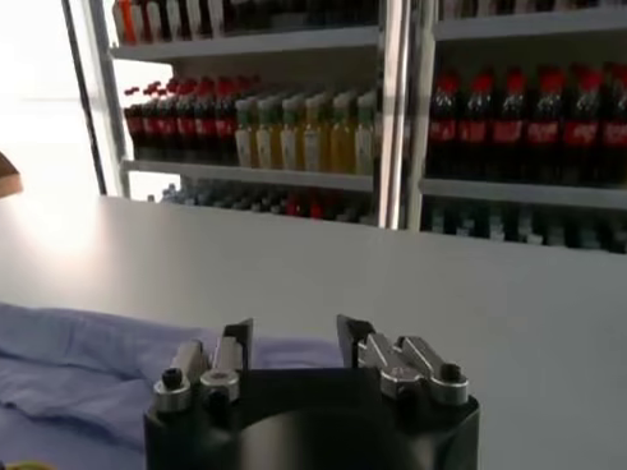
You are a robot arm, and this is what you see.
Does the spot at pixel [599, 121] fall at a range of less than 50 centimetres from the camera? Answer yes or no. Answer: No
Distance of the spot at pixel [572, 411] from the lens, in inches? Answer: It's about 11.6 inches away.
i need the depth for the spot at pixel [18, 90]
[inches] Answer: 93.1 inches.
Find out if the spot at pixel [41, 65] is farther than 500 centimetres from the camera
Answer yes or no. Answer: No
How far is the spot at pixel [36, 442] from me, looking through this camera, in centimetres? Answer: Looks like 26.7 centimetres.
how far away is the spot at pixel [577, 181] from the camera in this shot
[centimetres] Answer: That's 96.6 centimetres.
